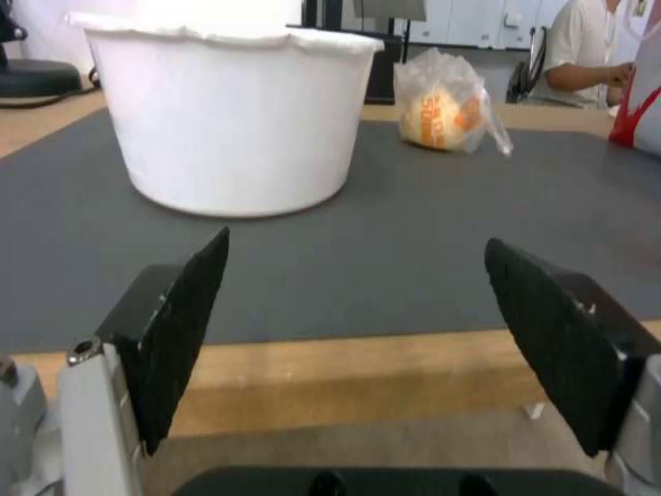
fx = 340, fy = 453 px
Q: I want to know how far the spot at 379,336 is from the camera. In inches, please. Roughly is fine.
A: It's 6 in away.
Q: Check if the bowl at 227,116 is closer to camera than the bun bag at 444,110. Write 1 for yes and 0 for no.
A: 1
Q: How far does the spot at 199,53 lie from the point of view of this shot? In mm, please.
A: 173 mm, roughly.
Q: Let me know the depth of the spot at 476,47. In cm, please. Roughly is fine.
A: It's roughly 279 cm from the lens.
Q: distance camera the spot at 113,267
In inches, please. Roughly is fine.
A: 7 in from the camera.
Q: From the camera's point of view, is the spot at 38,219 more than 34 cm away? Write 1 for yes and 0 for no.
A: 0
